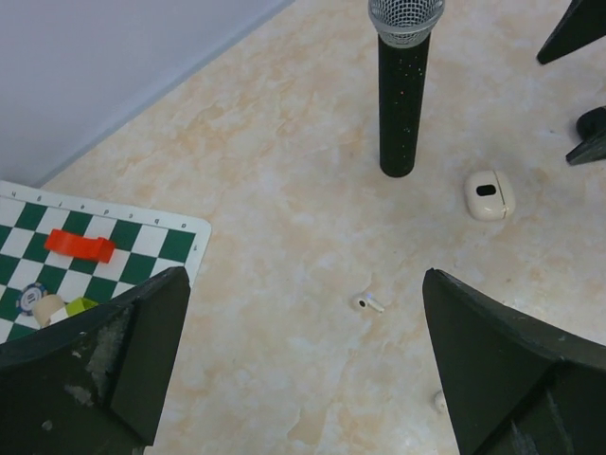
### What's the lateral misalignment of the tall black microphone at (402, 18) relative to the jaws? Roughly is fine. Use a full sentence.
For the fingers to line up with the tall black microphone at (402, 18), the hand should shift 7 centimetres right.

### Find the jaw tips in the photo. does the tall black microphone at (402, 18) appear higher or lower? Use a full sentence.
The tall black microphone at (402, 18) is higher in the photo.

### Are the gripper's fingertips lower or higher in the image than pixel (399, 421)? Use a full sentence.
The gripper's fingertips are higher in the image.

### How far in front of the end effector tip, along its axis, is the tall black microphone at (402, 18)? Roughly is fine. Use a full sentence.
In the gripper's forward direction, the gap from the tips to the tall black microphone at (402, 18) measures 20 centimetres.

